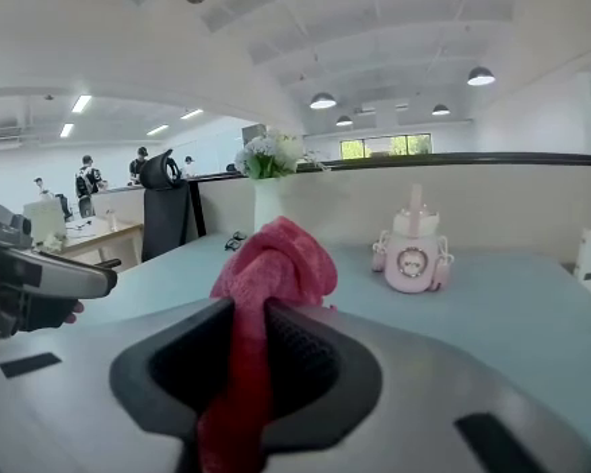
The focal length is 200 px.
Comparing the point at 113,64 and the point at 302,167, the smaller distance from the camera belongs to the point at 302,167.
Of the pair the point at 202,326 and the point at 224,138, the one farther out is the point at 224,138.
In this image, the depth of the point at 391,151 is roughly 5.3 m.
